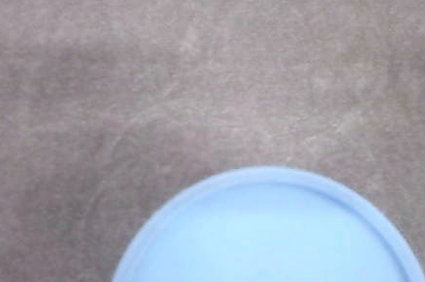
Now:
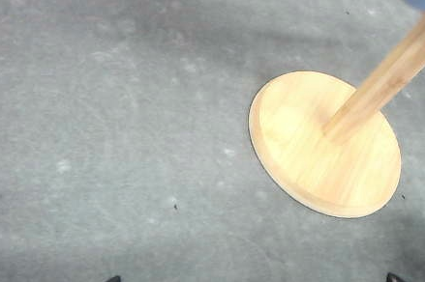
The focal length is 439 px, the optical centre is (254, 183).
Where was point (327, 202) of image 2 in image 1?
out of view
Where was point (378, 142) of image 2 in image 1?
out of view
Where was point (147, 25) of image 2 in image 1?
[394, 62]
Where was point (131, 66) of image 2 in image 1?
[367, 155]
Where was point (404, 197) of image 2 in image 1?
out of view
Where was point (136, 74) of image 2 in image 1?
[377, 172]
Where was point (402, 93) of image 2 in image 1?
out of view
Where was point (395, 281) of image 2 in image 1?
on the gripper
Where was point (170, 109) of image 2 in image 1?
out of view
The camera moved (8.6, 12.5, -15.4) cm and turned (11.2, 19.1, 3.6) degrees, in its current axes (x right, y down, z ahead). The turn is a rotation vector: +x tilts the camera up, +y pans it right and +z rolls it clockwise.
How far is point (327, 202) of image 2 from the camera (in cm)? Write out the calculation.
In image 1: out of view, so can't triangulate
Estimated depth ≈ 36.0 cm
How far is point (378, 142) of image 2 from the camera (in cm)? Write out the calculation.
In image 1: out of view, so can't triangulate
Estimated depth ≈ 41.4 cm
